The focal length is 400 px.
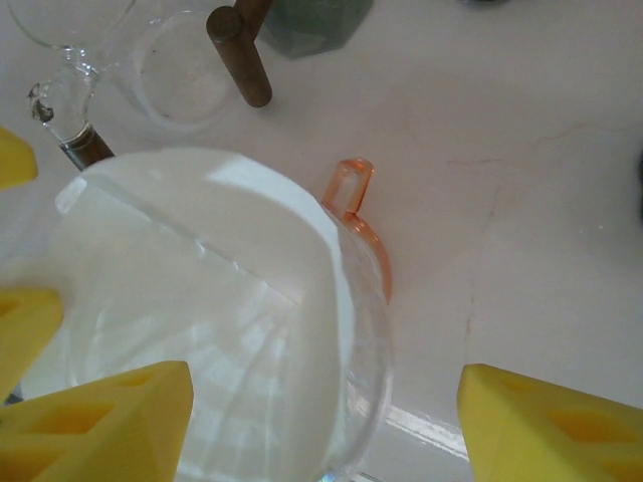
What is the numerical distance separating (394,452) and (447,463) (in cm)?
3.5

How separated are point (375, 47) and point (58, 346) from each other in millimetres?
254

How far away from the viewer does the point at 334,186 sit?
0.880 ft

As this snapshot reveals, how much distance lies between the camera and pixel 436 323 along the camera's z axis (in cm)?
26.0

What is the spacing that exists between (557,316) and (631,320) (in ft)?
0.14

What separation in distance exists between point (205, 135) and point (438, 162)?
0.550 feet

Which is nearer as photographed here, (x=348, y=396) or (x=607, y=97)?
(x=348, y=396)

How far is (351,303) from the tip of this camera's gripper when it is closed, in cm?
2.0

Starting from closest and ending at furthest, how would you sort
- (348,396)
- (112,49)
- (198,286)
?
(348,396) < (198,286) < (112,49)

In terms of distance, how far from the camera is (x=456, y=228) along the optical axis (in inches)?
10.20

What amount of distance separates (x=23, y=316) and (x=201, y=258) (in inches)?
1.87

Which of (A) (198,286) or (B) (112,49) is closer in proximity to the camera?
(A) (198,286)

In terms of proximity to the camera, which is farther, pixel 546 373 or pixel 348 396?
pixel 546 373

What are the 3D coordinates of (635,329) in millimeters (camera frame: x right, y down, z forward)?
(193, 54, 239)

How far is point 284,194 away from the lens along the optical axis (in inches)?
3.86

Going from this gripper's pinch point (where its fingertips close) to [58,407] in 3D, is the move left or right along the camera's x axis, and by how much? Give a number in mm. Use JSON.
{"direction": "left", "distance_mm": 48}

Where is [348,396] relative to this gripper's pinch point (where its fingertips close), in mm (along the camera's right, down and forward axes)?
(5, 4, 0)

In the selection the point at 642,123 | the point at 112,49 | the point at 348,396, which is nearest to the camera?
the point at 348,396

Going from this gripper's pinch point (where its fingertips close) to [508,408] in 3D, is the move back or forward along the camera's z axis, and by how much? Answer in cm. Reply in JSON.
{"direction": "back", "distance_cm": 2.4}

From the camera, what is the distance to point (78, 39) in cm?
31.0

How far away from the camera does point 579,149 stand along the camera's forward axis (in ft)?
0.81

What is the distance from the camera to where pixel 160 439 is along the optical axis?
78mm

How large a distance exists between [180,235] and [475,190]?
0.20 meters

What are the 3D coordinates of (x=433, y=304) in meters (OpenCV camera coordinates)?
(0.075, 0.042, 0.261)

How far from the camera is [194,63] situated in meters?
0.29

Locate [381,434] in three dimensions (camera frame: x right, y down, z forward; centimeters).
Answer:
(4.2, 13.0, 26.5)

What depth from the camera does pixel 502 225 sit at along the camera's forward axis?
0.834ft
